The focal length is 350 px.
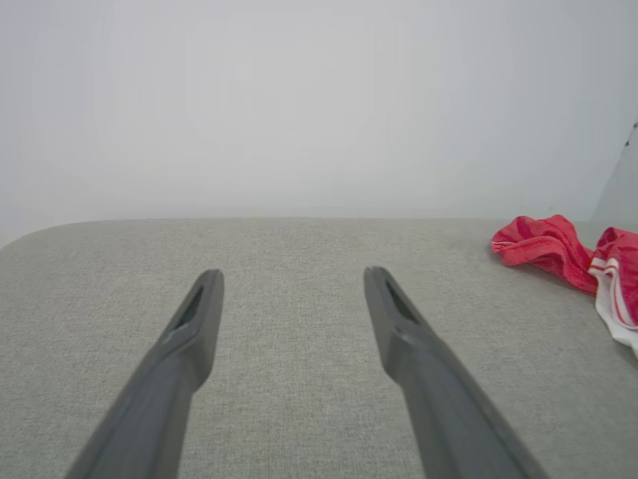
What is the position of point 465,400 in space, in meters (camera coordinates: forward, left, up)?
(0.066, -0.026, -0.029)

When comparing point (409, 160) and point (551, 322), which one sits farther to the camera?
point (409, 160)

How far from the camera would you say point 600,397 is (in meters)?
0.261

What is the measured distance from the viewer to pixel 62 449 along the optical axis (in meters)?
0.206

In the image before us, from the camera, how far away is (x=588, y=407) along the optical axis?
25.4cm

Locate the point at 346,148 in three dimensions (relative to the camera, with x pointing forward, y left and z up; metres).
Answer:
(0.617, -0.047, 0.157)

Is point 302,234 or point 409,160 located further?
point 409,160

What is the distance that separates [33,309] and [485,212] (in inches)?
28.95

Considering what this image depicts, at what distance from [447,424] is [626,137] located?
879 millimetres

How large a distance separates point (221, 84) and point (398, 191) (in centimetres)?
36.2

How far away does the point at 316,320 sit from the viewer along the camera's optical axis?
1.003 feet

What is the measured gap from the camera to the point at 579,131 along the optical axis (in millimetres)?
668

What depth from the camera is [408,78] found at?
0.569 meters

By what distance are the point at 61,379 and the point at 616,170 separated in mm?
952

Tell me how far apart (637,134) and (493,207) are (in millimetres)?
304

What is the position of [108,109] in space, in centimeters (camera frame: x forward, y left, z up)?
(52.9, 32.9, 20.3)

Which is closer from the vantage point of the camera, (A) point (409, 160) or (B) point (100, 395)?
(B) point (100, 395)

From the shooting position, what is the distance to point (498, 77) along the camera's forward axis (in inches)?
23.28

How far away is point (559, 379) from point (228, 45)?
21.56 inches

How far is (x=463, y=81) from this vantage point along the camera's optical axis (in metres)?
0.585

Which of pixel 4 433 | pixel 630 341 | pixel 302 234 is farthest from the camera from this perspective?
pixel 302 234

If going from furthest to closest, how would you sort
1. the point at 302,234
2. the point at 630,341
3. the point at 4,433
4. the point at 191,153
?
the point at 191,153 → the point at 302,234 → the point at 630,341 → the point at 4,433

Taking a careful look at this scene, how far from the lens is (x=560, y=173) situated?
711 millimetres
